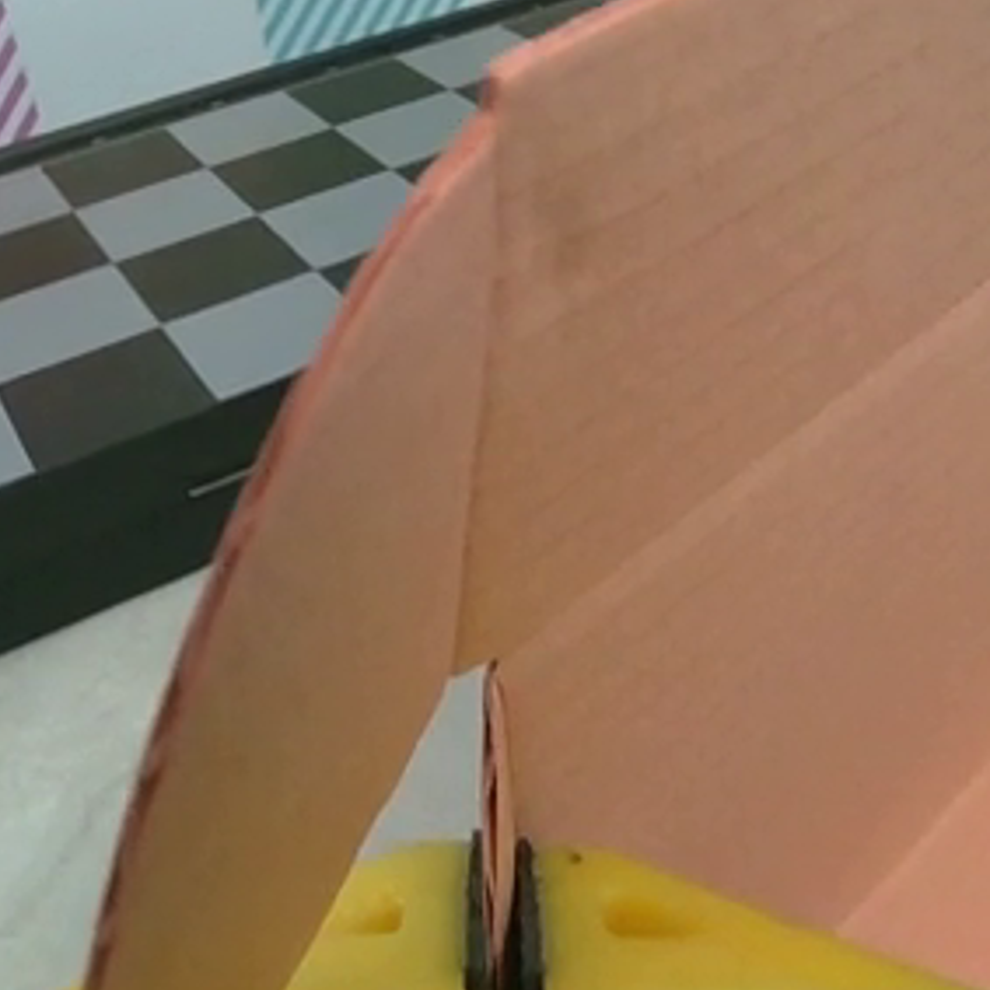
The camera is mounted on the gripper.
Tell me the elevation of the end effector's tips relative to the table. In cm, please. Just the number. 11.3
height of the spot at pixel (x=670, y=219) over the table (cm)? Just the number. 16.2
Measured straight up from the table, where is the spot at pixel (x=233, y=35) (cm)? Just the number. 3.7
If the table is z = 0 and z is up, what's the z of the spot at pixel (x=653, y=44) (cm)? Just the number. 17.2
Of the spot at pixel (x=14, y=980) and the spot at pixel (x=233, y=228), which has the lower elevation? spot at pixel (x=14, y=980)
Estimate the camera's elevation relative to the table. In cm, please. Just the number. 19.3
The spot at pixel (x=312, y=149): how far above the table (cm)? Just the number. 4.1
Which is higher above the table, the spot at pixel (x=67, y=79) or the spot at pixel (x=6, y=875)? spot at pixel (x=67, y=79)
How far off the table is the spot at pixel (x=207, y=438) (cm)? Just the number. 3.3
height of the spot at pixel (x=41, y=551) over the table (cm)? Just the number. 2.2
